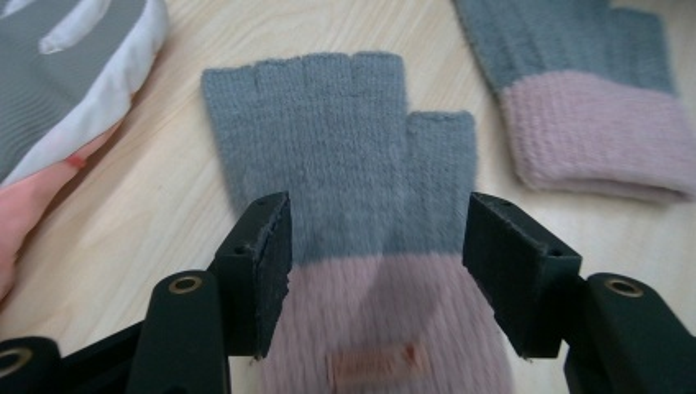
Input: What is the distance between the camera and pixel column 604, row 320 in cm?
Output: 5.7 cm
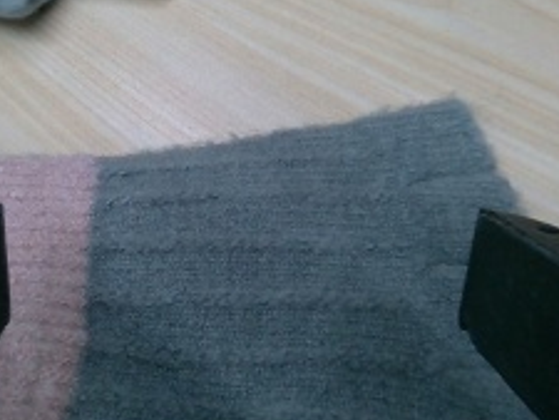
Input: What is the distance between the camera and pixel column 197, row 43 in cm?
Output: 16.8 cm
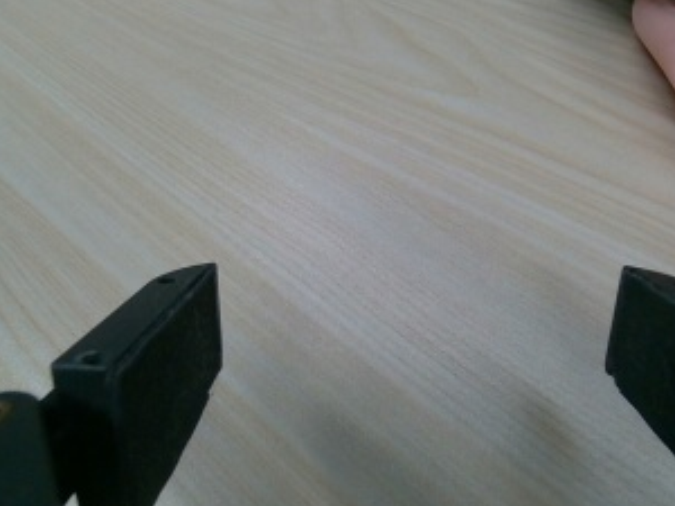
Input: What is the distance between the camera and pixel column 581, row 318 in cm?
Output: 12.7 cm
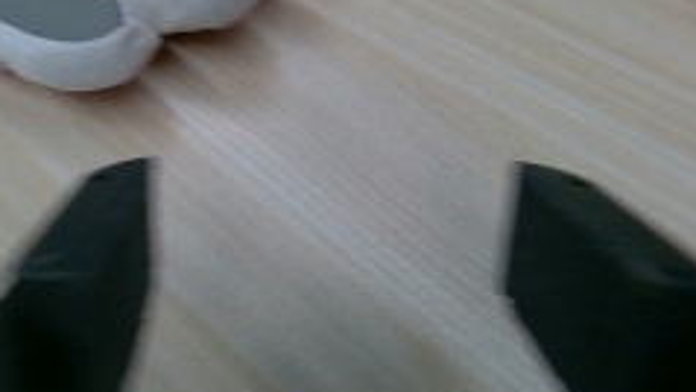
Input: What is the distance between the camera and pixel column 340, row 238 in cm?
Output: 14.3 cm
